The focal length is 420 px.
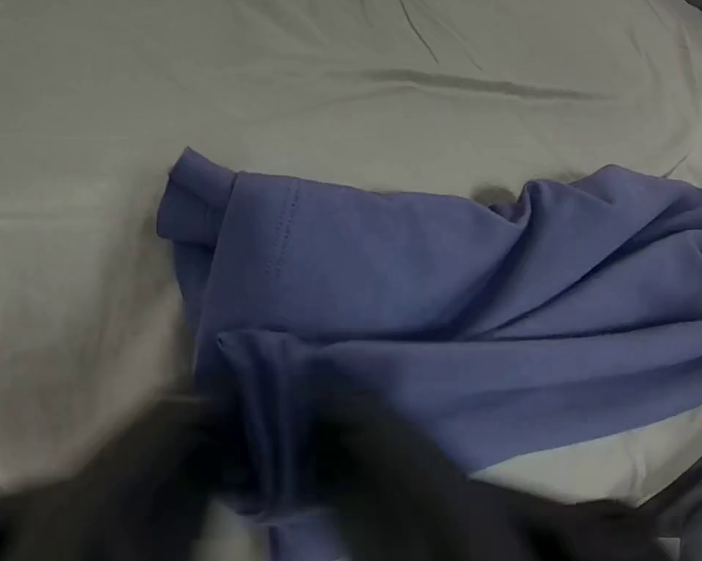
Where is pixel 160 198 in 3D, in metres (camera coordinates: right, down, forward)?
(-0.072, -0.030, 0.146)

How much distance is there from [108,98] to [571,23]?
0.431m

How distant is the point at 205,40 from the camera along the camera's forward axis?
18.2cm

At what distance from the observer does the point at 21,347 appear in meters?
0.110

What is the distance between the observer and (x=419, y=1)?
0.845 ft

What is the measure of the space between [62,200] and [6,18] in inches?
5.79

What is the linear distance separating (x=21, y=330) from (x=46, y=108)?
0.104m

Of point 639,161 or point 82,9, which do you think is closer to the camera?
point 82,9

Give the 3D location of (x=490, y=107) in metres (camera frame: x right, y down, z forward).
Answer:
(0.086, -0.098, 0.227)

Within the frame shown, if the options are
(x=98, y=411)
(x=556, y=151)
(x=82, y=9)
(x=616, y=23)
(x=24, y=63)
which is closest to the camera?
(x=98, y=411)

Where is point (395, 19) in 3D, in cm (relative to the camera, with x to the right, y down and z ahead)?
(3.5, -16.7, 23.6)

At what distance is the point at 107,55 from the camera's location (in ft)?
0.529

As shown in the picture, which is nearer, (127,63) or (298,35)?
(127,63)

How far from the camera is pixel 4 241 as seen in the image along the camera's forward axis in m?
0.117

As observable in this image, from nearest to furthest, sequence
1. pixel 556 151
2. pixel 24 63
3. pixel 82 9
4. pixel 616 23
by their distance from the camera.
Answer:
pixel 24 63 < pixel 82 9 < pixel 556 151 < pixel 616 23

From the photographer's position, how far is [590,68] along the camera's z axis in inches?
11.99

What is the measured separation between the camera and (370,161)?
0.183m

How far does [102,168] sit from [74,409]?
0.308 ft

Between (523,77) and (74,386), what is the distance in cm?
30.5

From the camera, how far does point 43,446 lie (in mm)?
102

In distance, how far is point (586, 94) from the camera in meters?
0.278

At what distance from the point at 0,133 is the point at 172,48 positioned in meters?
0.097

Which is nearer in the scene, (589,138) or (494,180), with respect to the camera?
(494,180)
